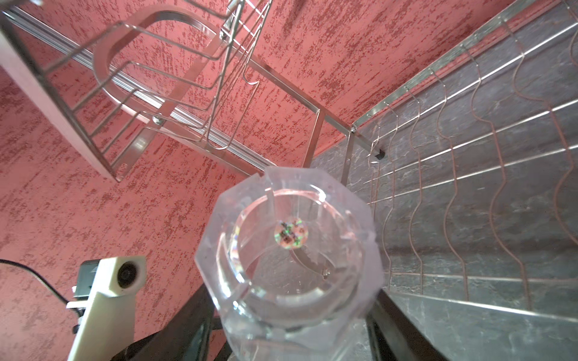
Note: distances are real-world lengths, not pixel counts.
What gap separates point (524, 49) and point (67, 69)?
3.412ft

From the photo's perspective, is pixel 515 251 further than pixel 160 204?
No

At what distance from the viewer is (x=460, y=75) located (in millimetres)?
312

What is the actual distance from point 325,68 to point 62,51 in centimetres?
79.6

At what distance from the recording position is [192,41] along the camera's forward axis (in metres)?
0.48

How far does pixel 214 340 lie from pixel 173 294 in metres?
0.66

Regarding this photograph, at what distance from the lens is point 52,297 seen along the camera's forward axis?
477 millimetres

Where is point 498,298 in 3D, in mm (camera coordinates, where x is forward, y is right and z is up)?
(175, 184, -99)

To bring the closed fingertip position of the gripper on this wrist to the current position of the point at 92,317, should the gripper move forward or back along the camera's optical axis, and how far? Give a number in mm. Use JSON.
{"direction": "forward", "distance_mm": 77}

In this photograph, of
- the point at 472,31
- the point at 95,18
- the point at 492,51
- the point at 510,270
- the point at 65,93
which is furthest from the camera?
the point at 65,93

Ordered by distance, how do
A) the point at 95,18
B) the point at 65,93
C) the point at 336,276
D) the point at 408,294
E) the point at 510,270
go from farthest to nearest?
the point at 65,93 > the point at 95,18 > the point at 408,294 > the point at 510,270 > the point at 336,276

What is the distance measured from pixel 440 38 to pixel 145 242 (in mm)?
816

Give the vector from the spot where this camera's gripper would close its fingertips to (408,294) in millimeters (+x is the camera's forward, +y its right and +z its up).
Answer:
(143, 145, -79)

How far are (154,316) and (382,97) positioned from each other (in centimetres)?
78.9

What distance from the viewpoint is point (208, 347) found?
2.92 inches

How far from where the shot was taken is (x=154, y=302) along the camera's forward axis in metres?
0.57

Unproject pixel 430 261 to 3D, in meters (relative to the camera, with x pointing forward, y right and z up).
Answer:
(0.234, 0.167, -0.093)

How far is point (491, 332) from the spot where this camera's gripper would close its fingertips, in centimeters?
20.3

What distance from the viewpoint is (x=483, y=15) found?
29.4cm

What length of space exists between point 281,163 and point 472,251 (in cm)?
65.9

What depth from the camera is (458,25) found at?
311 millimetres

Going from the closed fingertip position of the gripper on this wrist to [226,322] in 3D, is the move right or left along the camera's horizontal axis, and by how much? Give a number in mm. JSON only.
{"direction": "left", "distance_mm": 19}

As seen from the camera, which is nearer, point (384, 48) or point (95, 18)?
point (384, 48)

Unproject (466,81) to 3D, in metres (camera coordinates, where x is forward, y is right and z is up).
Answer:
(0.299, 0.267, 0.130)

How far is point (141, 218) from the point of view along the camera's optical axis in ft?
1.99

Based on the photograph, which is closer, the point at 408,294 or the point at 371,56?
the point at 408,294

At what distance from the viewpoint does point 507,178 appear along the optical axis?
0.679ft
